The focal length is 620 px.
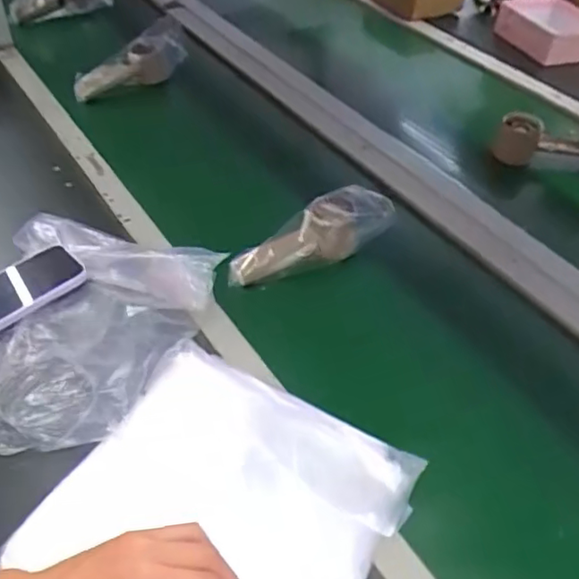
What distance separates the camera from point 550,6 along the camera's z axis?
1.202m

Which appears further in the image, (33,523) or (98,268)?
(98,268)

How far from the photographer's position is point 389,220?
0.707 metres

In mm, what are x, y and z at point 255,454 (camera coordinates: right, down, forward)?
(-28, 136, 509)

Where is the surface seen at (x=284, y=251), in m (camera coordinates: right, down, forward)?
(-0.006, -0.042, 0.693)

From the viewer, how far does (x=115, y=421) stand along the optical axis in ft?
1.774

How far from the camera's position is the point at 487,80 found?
4.182ft

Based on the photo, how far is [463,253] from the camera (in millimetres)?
764

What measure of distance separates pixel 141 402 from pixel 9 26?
30.40 inches

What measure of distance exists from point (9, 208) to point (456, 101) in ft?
3.242

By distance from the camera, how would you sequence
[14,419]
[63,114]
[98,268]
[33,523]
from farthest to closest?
[63,114] > [98,268] > [14,419] > [33,523]

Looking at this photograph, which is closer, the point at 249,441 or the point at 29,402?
the point at 249,441

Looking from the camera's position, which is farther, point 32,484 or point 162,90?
point 162,90

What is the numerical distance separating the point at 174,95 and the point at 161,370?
20.76 inches

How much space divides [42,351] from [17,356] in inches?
0.94

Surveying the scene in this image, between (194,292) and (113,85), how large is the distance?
465 mm

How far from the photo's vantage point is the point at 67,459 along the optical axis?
0.540 m

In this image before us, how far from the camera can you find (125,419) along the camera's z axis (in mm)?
541

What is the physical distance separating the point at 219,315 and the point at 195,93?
18.19 inches

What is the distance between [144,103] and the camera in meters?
0.945

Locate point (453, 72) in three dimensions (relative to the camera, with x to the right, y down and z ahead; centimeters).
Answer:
(34.1, -45.1, 129.2)

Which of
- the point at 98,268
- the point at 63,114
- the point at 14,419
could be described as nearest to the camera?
the point at 14,419

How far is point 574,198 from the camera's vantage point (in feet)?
3.289
